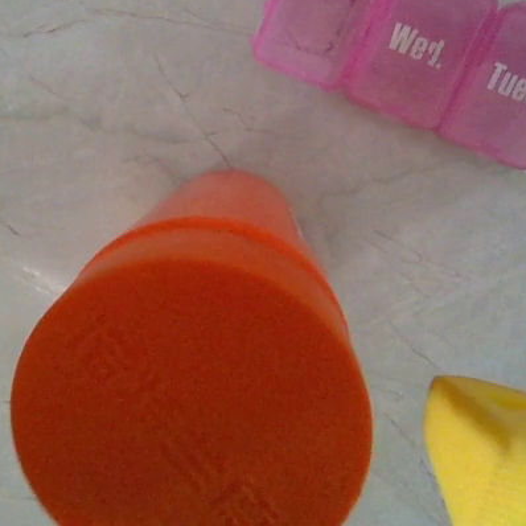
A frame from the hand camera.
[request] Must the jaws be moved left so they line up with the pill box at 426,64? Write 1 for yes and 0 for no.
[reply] 0
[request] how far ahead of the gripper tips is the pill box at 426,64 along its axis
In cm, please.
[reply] roughly 7.4 cm
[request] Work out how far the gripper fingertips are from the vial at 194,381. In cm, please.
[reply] roughly 2.6 cm
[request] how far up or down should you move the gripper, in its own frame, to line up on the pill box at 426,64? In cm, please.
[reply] up by 4.7 cm
